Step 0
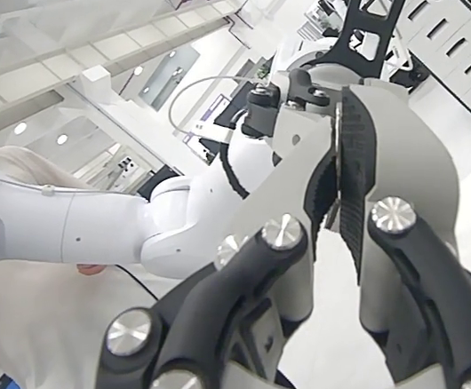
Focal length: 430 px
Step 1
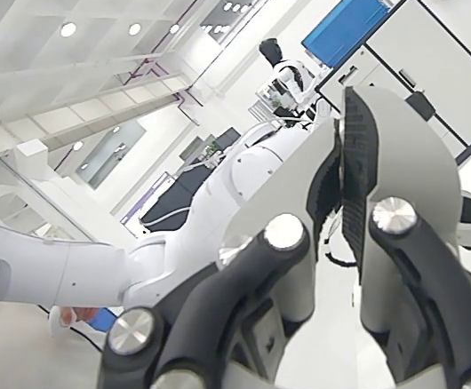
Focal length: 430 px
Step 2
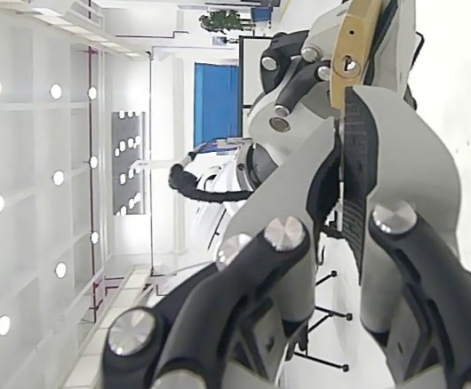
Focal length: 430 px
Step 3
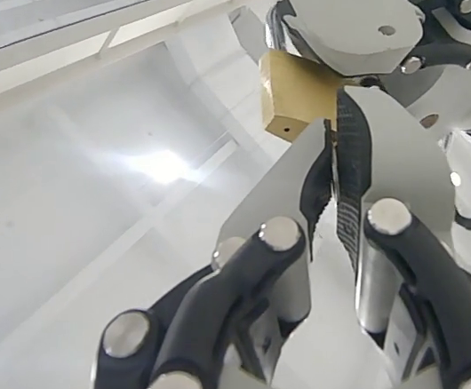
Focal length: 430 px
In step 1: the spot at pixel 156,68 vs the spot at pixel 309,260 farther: the spot at pixel 156,68
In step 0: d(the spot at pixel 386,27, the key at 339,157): 16.8 centimetres
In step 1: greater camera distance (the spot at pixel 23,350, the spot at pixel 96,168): the spot at pixel 96,168
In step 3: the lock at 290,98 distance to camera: 13.5 centimetres
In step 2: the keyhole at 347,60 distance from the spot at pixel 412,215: 9.5 centimetres
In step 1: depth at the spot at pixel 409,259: 7.7 centimetres
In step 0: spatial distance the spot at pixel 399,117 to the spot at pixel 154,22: 621.8 centimetres
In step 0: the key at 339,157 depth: 11.3 centimetres
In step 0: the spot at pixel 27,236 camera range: 56.0 centimetres
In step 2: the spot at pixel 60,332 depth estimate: 581.2 centimetres
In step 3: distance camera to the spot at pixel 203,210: 357.8 centimetres
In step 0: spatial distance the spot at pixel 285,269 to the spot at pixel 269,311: 0.9 centimetres
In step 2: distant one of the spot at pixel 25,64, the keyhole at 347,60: the spot at pixel 25,64
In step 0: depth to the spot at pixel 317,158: 11.0 centimetres
